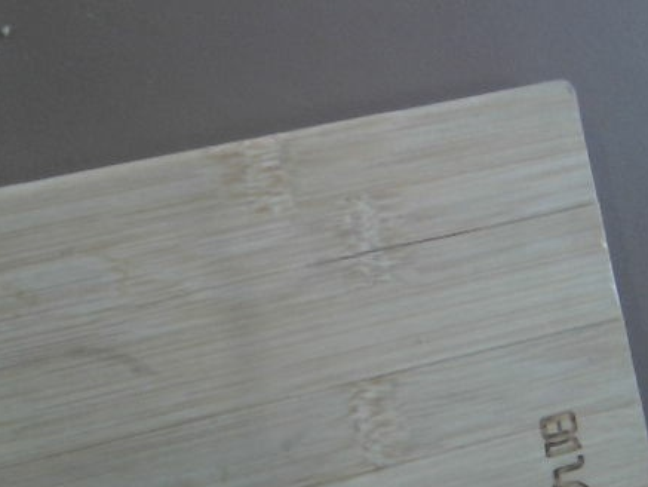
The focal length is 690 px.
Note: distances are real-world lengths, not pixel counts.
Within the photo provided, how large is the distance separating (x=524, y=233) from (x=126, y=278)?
100 millimetres

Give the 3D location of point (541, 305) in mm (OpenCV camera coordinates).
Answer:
(56, 16, 178)

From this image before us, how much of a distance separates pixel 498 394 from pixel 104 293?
3.94 inches

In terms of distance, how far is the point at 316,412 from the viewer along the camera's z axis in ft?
0.545

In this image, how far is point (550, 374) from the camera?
17.7cm

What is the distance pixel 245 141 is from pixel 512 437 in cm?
9.9

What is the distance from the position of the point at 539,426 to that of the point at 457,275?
0.144 feet

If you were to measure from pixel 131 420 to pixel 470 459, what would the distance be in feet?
0.275

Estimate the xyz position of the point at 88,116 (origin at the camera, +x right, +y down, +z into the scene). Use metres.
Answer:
(-0.061, -0.033, 0.180)

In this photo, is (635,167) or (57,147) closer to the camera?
(57,147)

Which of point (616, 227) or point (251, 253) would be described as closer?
point (251, 253)

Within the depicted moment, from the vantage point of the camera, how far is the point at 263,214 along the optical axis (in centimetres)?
16.8

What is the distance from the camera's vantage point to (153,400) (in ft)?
0.525

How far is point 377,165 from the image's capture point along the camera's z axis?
17.4cm

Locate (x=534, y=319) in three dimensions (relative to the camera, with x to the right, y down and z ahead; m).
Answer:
(0.054, 0.020, 0.177)

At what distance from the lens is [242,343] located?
0.540ft

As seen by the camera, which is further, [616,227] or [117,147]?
[616,227]

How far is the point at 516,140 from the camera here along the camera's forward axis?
18.1 cm

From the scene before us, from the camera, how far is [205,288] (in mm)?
164

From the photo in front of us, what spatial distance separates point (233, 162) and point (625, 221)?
0.115 m

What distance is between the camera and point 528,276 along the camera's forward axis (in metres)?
0.178
